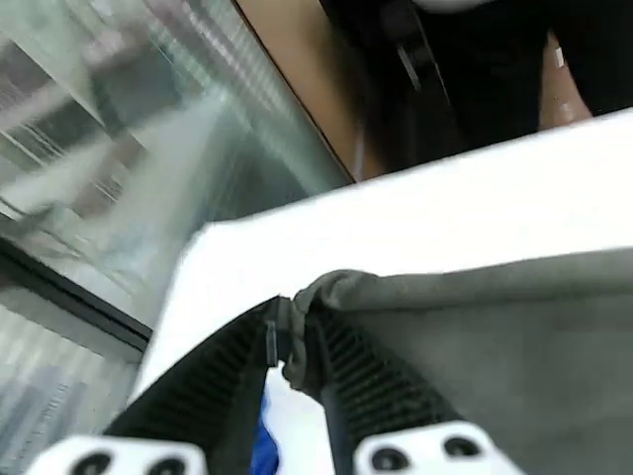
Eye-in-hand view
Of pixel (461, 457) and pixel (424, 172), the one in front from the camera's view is pixel (461, 457).
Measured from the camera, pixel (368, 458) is 7 cm away.
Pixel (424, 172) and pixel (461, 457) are 50 cm apart.
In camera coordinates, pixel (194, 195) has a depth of 86 cm.
